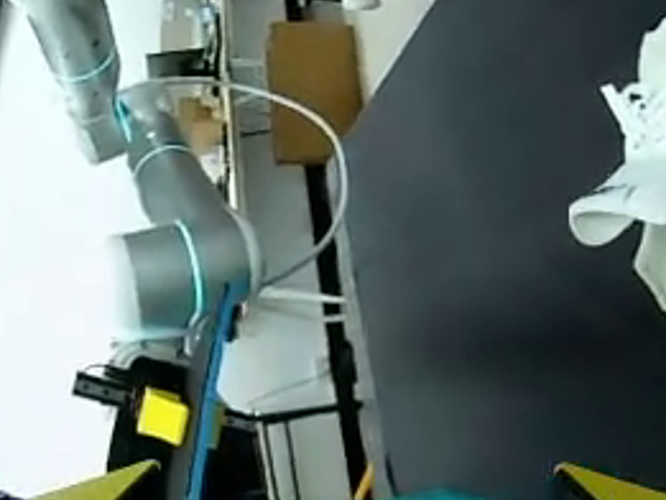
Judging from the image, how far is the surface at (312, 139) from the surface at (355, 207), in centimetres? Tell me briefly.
The surface at (312, 139) and the surface at (355, 207) sit about 193.5 centimetres from each other.

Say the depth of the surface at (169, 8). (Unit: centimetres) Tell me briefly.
The surface at (169, 8) lies at roughly 379.8 centimetres from the camera.

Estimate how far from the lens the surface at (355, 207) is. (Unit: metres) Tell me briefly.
The surface at (355, 207) lies at roughly 1.052 metres from the camera.

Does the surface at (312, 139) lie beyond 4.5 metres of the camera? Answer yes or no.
No

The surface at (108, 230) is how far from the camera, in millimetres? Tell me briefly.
The surface at (108, 230) appears at a camera distance of 3235 millimetres.

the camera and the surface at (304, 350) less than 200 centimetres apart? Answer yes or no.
No

